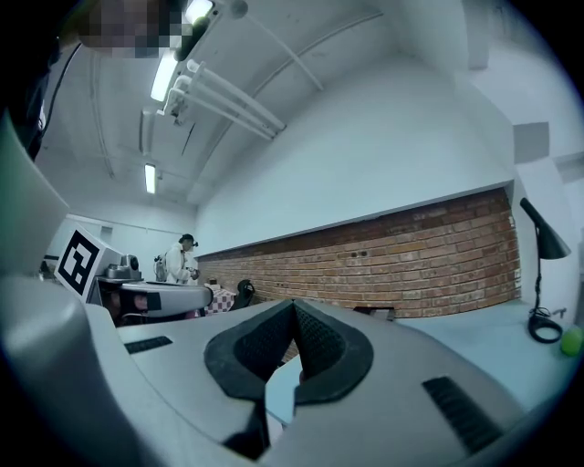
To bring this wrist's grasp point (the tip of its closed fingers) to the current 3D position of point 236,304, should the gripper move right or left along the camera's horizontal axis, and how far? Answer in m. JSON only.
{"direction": "left", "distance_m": 0.626}

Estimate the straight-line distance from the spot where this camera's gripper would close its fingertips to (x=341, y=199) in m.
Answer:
0.907

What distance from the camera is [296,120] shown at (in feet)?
4.506

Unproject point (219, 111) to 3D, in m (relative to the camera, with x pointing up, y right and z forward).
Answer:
(1.320, -0.820, 1.121)

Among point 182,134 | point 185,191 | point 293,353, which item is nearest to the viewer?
point 293,353

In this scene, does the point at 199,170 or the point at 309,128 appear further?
the point at 199,170

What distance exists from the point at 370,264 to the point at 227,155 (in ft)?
9.130

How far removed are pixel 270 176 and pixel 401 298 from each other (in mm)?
1613

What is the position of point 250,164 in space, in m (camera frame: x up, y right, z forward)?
(1.000, -0.649, 1.892)

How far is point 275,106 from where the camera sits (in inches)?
56.90

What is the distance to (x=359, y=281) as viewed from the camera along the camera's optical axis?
864 millimetres

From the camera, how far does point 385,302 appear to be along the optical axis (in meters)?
0.727

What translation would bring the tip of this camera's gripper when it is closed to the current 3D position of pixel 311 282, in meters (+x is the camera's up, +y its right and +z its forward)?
(-0.374, 0.155, 1.005)

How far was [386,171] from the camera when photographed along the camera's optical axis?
2.364 feet

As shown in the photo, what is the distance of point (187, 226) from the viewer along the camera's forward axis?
12.174 feet

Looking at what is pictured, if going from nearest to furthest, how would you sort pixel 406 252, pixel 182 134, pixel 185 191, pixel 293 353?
pixel 406 252
pixel 293 353
pixel 182 134
pixel 185 191

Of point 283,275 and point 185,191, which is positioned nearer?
point 283,275

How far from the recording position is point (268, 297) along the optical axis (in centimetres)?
141.4

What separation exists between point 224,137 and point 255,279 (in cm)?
225.5

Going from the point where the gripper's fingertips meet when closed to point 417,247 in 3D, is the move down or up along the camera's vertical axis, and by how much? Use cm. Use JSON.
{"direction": "down", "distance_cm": 4.4}

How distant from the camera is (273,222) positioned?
1.340 m

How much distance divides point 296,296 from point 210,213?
8.852ft

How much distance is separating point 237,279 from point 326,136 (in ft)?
6.878

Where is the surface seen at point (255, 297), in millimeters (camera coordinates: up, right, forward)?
(-812, -464, 1559)

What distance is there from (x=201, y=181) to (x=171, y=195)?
62.75 inches

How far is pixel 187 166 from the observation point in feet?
7.874

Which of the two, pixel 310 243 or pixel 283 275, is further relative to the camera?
pixel 283 275
